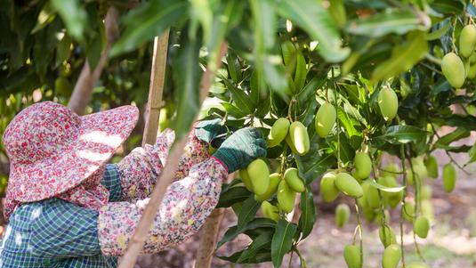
In camera coordinates, the green work glove at 241,149 has a depth of 10 feet.
Of the two, the wooden stake at 151,112 and the green leaf at 187,83, the farther is the wooden stake.
The Euclidean distance from the hat brim at 74,156 to the point at 284,137 measures 2 feet.
The point at 284,137 lies at roughly 10 feet from the camera.
The camera is separated from the mango at 258,175 by 10 feet.
Measured in 3D, the distance from the green work glove at 241,149 to the floral sleeve at 169,214 is 1 foot.
Along the camera's viewing axis, the floral sleeve at 169,214 is 10 feet out.
